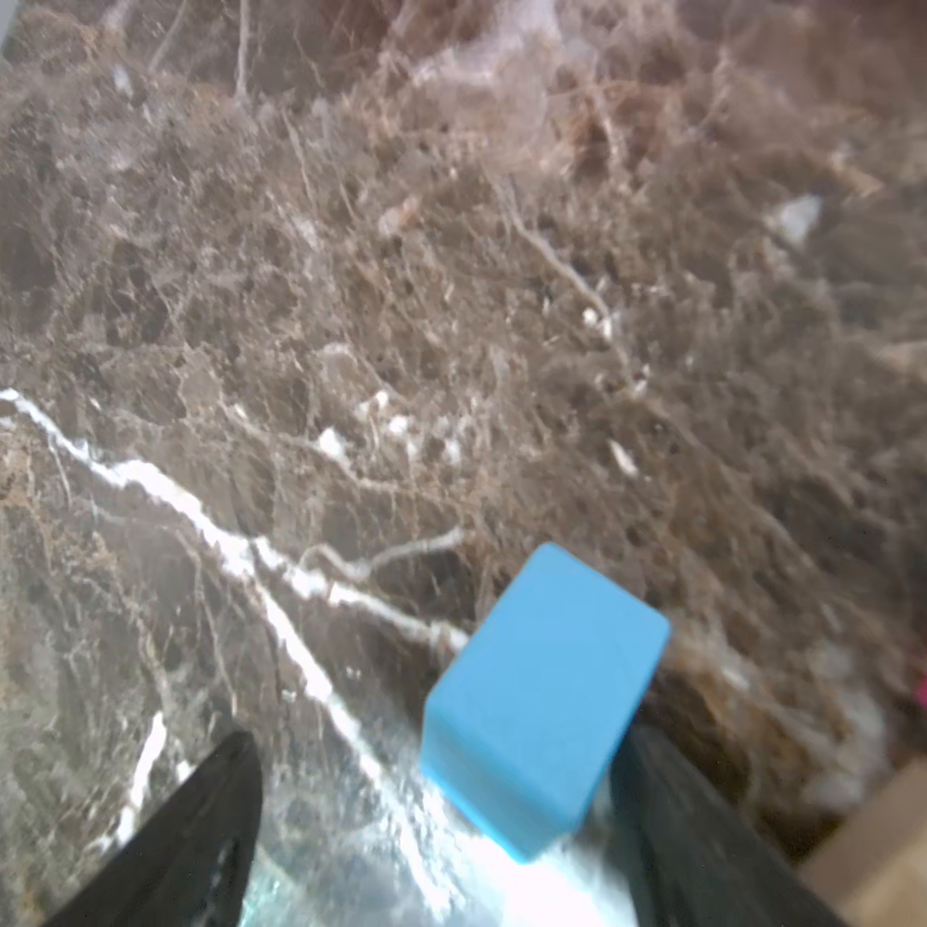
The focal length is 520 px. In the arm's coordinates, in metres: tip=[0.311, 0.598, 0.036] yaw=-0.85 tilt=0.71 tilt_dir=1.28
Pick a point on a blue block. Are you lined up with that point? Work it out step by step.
Blue block: at (544, 699)
Going straight down, the gripper lands at: (443, 756)
Gap right in the picture ≈ 0.018 m
Gap up in the picture ≈ 0.012 m
Picture right, in the arm's axes = (cos(yaw), sin(yaw)) = (cos(-0.85), sin(-0.85)) = (0.660, -0.751)
Picture up, in the arm's axes = (-sin(yaw), cos(yaw)) = (0.751, 0.660)
Move = gap right × picture right + gap up × picture up = 0.018 × (0.660, -0.751) + 0.012 × (0.751, 0.660) = (0.021, -0.006) m
Goal = tip + move = (0.311, 0.598) + (0.021, -0.006) = (0.332, 0.592) m
Distance to move = √(0.021² + (-0.006)²) = 0.022 m
Lined up (within 0.02 m)? 0.022 ≥ 0.02, so no
